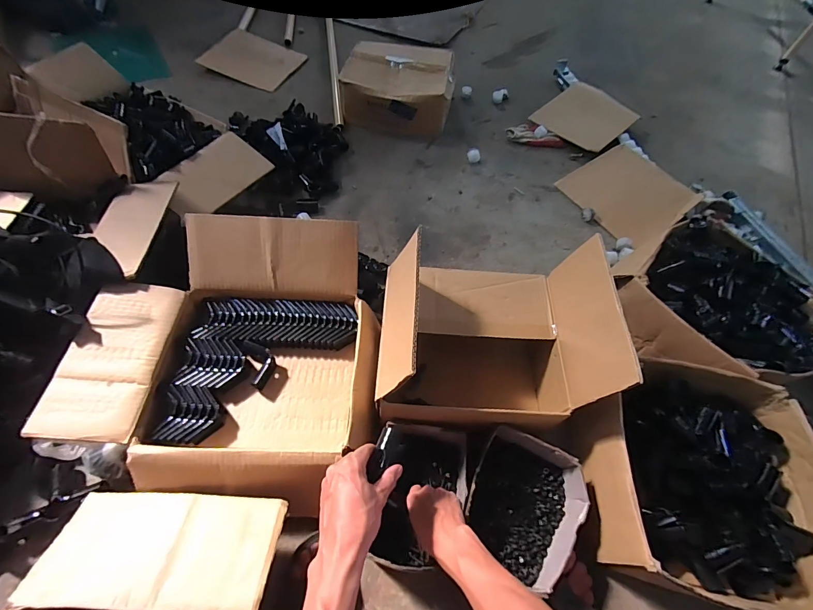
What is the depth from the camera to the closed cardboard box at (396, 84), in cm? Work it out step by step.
Opposite edges: (339, 90), (453, 90)
Actual size across the line of sight: about 36.1 cm
Size in the image = 453 - 339 = 114 px
Focal length: about 370 px
Depth = focal length * actual size / size in the image = 370 * 36.1 / 114 = 117.2 cm
